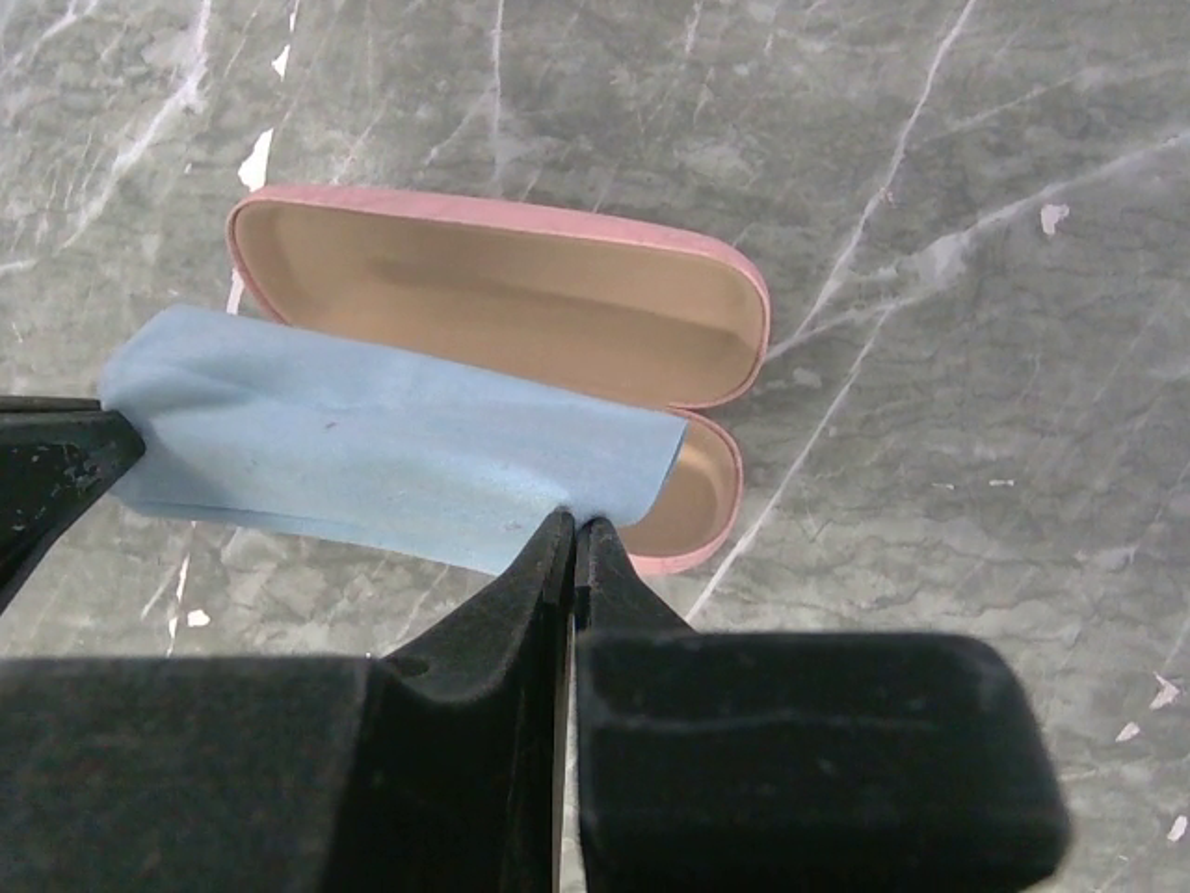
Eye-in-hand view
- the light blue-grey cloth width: 5 centimetres
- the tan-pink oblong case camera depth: 21 centimetres
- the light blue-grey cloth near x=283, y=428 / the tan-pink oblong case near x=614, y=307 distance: 10 centimetres
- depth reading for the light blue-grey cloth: 16 centimetres
